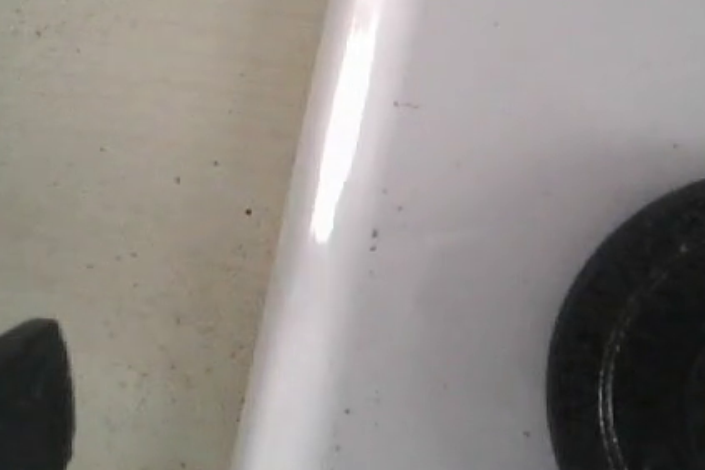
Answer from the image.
Judging by the picture, is the gripper right of the black plate @ (670, 345) or left of it?

Left.

Which direction, right or left, would a robot push the black plate @ (670, 345) to get it to the white tray @ (437, 129)?

Left.

i'm wondering: would 2 centimetres forward take the fingertips past the black plate @ (670, 345)?

No.

As seen in the frame, should the white tray @ (437, 129) be carried up or down to reach the black plate @ (670, 345)?

Down.

